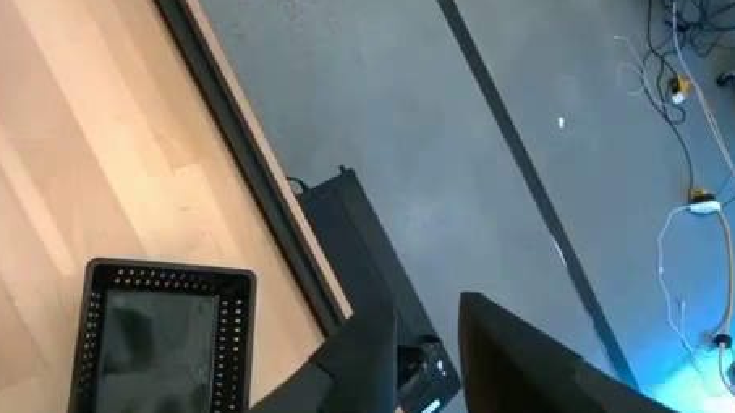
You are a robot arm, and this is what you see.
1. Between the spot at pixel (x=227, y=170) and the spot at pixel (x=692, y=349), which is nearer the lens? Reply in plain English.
I'd say the spot at pixel (x=227, y=170).
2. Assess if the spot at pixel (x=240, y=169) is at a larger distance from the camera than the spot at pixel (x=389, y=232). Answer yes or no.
No
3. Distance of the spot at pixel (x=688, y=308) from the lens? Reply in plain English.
About 7.2 ft.
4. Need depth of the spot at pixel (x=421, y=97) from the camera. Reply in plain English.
5.7 ft or so.
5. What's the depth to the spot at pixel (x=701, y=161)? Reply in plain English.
Approximately 8.0 ft.
